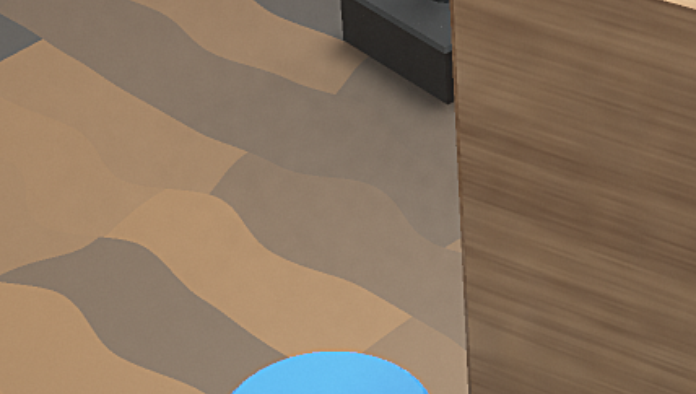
Measured from the camera, the spot at pixel (244, 334) is 103.2 cm away.
The z-distance from the camera to the spot at pixel (262, 341) is 102.8 cm.
The spot at pixel (404, 139) appears at a camera distance of 114.6 cm.
